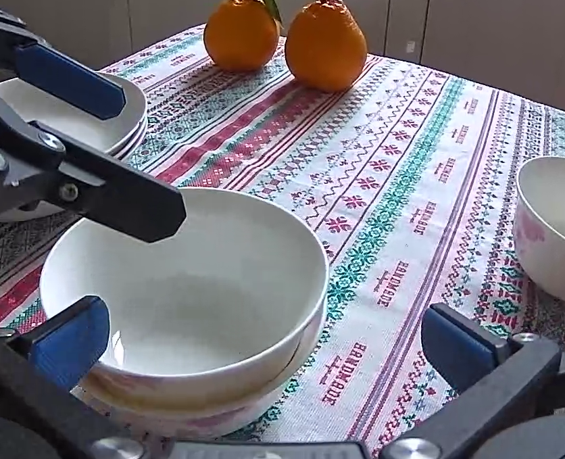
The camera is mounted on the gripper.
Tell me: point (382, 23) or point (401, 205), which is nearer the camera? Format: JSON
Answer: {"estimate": "point (401, 205)"}
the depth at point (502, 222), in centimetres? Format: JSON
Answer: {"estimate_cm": 33.5}
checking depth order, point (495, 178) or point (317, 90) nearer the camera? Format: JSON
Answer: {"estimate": "point (495, 178)"}
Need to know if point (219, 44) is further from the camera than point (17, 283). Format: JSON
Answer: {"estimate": true}
